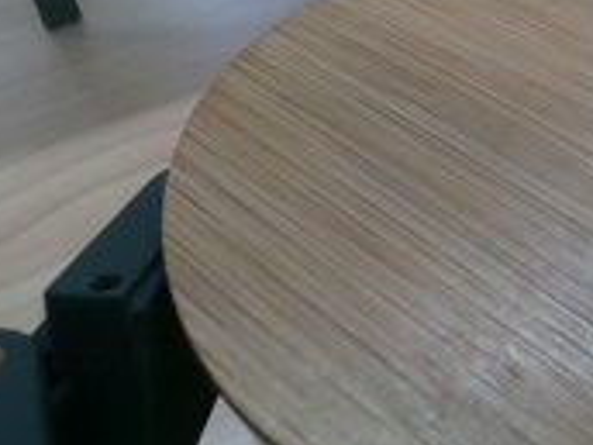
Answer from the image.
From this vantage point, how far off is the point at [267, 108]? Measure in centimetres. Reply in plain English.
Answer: It's 7.1 centimetres away.
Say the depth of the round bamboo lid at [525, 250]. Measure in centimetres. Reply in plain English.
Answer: Close to 5.9 centimetres.
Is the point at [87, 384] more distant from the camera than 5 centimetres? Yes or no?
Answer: Yes
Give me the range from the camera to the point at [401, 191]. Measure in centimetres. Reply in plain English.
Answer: About 6.4 centimetres.
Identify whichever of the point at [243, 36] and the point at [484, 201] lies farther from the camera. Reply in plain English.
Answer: The farther one is the point at [243, 36].
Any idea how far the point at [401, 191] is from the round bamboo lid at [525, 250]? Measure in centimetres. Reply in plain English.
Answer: Approximately 1.2 centimetres.
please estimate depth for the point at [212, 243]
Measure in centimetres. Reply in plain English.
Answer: 6.3 centimetres or so.
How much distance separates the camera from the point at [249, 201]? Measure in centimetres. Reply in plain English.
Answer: That's 6.5 centimetres.
